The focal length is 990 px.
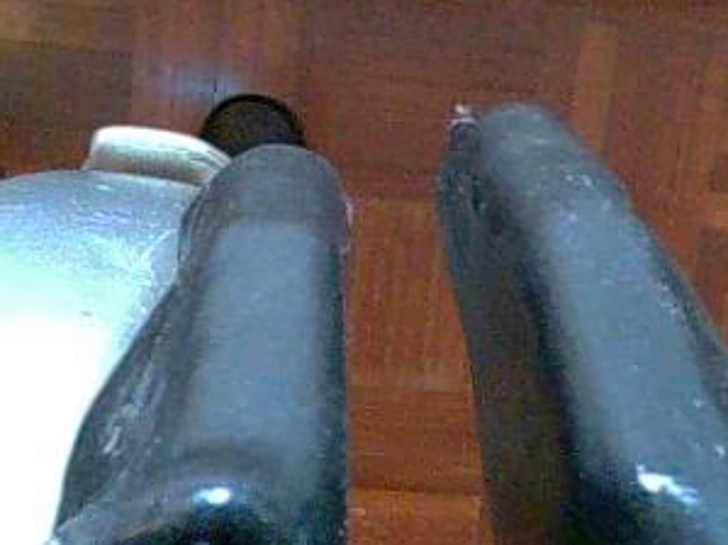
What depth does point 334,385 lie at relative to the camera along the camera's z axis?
61 millimetres

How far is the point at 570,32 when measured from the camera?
63.6cm

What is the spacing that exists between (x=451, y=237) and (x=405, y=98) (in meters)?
0.562

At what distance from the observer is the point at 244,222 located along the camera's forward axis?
0.070m

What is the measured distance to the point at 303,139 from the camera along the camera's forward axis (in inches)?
24.33

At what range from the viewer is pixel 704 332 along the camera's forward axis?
0.208ft

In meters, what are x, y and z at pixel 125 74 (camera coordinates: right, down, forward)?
(-0.151, -0.126, 0.624)

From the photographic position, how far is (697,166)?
0.673m

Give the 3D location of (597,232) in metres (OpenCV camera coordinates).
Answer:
(0.016, -0.003, 0.067)

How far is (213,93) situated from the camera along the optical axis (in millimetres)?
630

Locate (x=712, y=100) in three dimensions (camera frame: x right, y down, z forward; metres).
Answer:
(0.240, -0.118, 0.661)

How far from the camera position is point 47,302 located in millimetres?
130

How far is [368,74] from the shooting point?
0.635m
